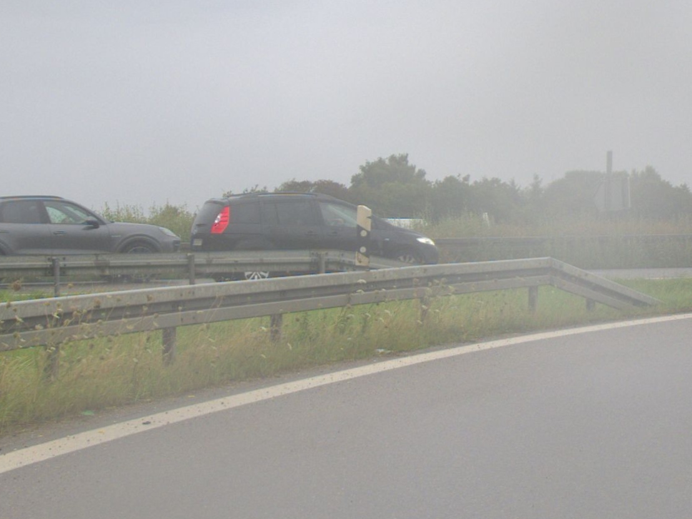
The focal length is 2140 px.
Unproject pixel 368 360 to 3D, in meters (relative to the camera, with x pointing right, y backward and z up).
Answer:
(0.20, -18.44, -0.86)

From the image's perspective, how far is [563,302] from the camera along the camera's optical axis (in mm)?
27287

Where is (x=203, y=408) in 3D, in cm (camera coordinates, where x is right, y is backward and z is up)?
(-94, -1418, -98)

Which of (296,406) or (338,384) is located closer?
(296,406)

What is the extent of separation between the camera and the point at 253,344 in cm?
1765

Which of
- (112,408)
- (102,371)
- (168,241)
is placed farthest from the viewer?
(168,241)

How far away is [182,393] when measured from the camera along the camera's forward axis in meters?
15.1

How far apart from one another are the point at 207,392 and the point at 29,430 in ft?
8.87

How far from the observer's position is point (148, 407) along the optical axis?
561 inches

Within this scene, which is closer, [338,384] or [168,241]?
[338,384]

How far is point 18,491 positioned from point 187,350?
6.33 meters

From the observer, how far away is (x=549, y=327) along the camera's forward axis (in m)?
22.5

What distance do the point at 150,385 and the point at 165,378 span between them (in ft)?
0.94

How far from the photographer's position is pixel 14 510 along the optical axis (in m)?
9.72

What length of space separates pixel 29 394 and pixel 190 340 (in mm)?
3374

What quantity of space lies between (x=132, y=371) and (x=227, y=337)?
3.35 meters

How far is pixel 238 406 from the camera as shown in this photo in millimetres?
14348

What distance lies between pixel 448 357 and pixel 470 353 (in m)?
0.39

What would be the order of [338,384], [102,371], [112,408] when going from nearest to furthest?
[112,408]
[102,371]
[338,384]

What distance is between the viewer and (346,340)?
19190 millimetres

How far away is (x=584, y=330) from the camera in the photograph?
22.5 m

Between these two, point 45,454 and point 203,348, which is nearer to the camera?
point 45,454

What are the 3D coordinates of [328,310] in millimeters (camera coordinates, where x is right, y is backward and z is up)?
(-155, -18718, -437)
